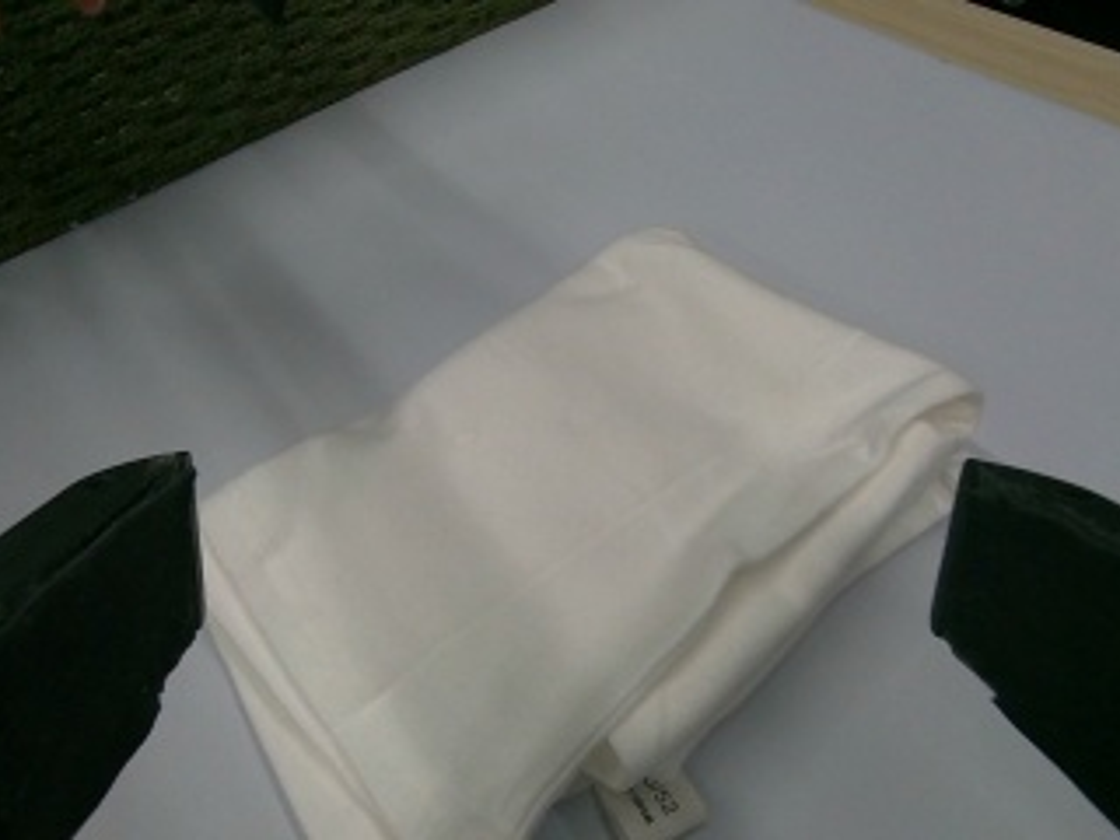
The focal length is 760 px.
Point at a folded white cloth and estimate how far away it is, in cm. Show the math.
Pixel: (589, 526)
Opposite edges: (263, 746), (903, 350)
Size in pixels = √((903 − 263)² + (746 − 350)²) = 753 px
Actual size ≈ 20.8 cm
Distance from the camera = focal length × actual size ÷ size in pixels = 760 × 20.8 ÷ 753 = 21.0 cm
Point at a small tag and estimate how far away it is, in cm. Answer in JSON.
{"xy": [656, 799], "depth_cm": 18.6}
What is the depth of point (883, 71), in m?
0.365
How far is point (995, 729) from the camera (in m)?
0.191
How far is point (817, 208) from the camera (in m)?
0.313
